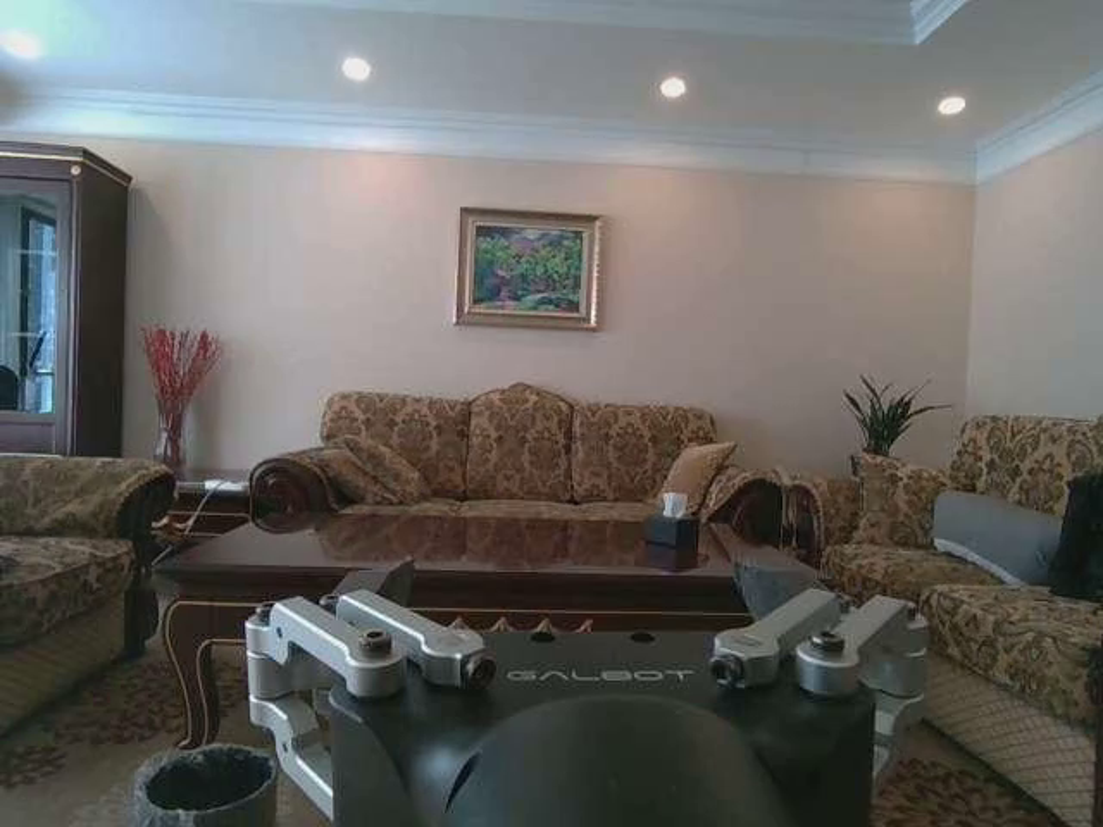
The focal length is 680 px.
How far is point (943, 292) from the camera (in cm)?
385.8
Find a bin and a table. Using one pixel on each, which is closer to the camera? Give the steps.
Bin: at (209, 784), depth ≈ 122.3 cm
Table: at (467, 559), depth ≈ 178.2 cm
Comparison: 122.3 < 178.2
Closer: bin
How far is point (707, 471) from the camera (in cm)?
304.2
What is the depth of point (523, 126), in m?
3.717
